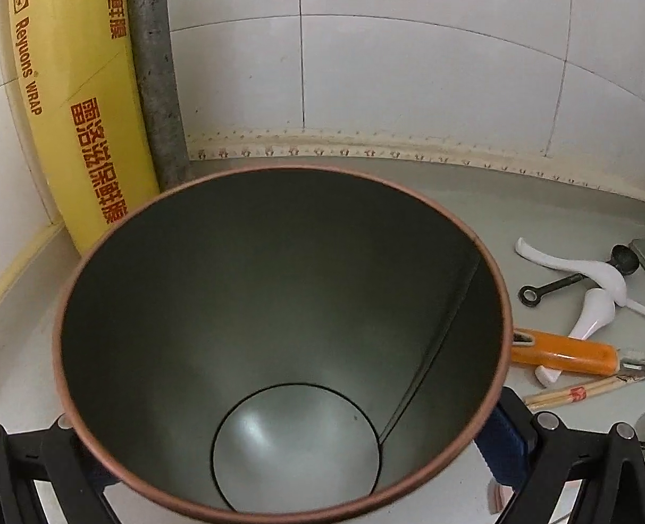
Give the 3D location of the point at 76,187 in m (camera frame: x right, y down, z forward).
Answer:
(-0.170, -0.051, 0.176)

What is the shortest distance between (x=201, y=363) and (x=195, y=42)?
1.036ft

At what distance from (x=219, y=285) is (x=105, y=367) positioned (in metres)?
0.046

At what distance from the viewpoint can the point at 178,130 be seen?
0.238m

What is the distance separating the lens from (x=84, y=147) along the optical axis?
0.534 feet

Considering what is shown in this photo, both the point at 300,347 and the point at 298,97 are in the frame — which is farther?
the point at 298,97

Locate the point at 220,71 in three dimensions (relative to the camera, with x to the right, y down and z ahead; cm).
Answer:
(-10.3, -19.8, 28.5)

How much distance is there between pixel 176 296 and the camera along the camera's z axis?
94mm

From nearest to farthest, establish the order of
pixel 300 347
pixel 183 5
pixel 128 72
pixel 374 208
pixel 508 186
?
pixel 374 208 < pixel 300 347 < pixel 128 72 < pixel 183 5 < pixel 508 186

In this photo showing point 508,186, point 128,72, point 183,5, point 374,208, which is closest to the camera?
point 374,208

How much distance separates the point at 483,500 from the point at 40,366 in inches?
11.89

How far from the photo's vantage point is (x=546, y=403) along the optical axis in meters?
0.161

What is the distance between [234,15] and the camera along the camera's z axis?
9.69 inches

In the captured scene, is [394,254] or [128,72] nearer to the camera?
[394,254]

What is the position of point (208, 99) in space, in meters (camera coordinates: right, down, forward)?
(-0.121, -0.175, 0.307)

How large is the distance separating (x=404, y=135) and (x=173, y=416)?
0.329 meters

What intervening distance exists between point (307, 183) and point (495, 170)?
31.3 cm

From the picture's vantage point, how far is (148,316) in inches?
3.38

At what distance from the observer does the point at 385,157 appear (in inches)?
12.68

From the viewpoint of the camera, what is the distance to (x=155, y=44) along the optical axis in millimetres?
179

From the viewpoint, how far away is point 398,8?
23.7 centimetres

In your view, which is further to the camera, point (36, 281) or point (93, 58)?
point (36, 281)
